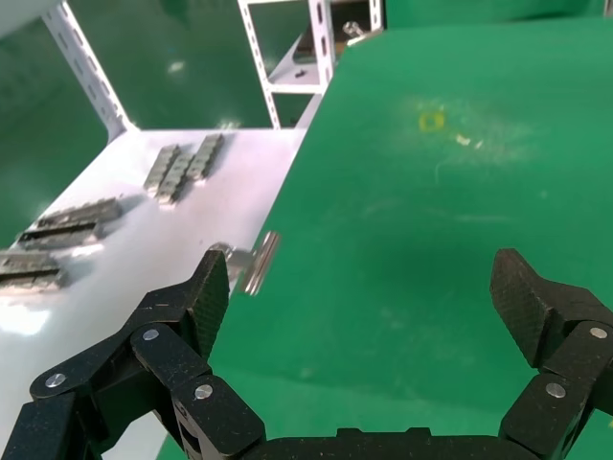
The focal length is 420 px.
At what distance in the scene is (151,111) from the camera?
8.024 ft

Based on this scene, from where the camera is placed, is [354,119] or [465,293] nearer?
[465,293]

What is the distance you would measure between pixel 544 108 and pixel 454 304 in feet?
1.00

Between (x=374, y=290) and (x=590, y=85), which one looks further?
(x=590, y=85)

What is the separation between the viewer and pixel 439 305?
1.108ft

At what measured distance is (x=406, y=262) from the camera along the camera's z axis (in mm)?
372

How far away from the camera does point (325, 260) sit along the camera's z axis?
15.35 inches

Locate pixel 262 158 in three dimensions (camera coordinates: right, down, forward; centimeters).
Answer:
(-7.2, -12.0, 70.6)

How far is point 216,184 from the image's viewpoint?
2.211 ft

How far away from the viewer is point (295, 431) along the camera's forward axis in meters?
0.29

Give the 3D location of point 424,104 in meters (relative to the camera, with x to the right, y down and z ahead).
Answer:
(0.154, -0.162, 0.534)

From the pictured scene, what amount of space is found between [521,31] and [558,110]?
22.1cm

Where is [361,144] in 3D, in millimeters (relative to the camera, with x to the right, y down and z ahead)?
(67, -103, 501)

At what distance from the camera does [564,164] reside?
1.374 feet

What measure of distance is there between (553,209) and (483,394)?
0.657 feet

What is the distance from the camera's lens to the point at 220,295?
14.7 cm

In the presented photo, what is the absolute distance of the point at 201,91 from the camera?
99.11 inches

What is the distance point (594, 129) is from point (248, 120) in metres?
1.97

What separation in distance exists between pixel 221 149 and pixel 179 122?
174.8cm

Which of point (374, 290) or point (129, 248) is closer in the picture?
point (374, 290)

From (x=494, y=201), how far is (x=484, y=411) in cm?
20.7

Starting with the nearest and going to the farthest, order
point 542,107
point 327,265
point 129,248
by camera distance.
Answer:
point 327,265
point 542,107
point 129,248

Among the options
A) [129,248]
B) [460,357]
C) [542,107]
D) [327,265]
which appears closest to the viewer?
[460,357]
